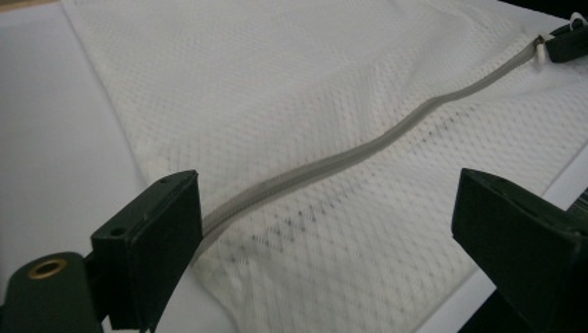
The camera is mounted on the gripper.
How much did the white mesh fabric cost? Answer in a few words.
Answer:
Can't tell from the photo.
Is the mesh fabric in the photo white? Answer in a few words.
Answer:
Yes, it is white.
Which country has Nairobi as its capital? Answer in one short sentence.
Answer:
Nairobi is the capital of Kenya.
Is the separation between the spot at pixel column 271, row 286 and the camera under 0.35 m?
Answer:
Yes.
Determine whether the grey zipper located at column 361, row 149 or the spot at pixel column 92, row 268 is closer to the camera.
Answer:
spot at pixel column 92, row 268
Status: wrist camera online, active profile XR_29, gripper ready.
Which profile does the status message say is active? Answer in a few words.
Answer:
XR_29
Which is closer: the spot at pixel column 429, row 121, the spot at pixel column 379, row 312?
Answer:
spot at pixel column 379, row 312
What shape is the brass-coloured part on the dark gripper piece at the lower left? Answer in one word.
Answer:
Round
